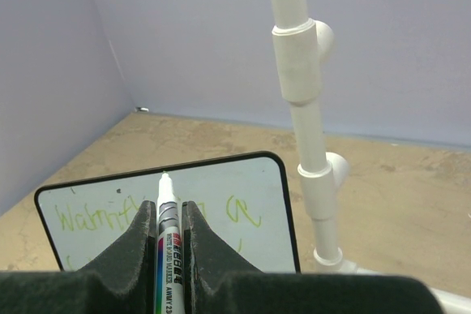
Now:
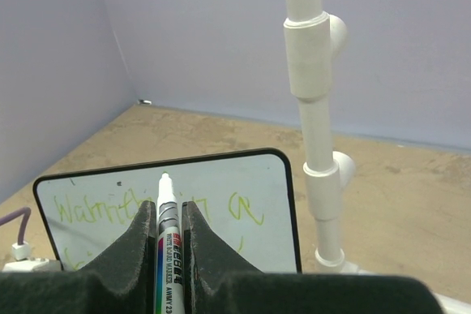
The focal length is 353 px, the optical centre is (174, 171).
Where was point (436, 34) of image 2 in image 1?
[424, 34]
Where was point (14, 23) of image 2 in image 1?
[11, 37]
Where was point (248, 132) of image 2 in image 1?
[245, 136]
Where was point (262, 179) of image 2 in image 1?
[258, 182]
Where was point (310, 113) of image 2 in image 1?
[301, 116]
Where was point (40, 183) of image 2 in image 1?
[41, 193]
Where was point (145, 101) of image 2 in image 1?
[142, 109]
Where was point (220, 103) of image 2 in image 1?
[216, 108]
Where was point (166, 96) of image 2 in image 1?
[163, 103]
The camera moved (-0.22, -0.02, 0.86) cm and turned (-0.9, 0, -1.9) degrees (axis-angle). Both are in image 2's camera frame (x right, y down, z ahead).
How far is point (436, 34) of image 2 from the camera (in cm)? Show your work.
In image 1: (424, 34)
Lens distortion: small
Without the rotation = (424, 34) rotated by (0.9, 0, 1.9) degrees = (430, 36)
Disparity in x = 430 - 436 = -6 px, too small to triangulate
Depth: about 52.2 cm
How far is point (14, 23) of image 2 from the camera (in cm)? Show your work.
In image 1: (11, 37)
Lens distortion: small
Without the rotation = (11, 37) rotated by (0.9, 0, 1.9) degrees = (15, 25)
Disparity in y = 25 - 23 = 2 px, too small to triangulate
Depth: about 77.1 cm
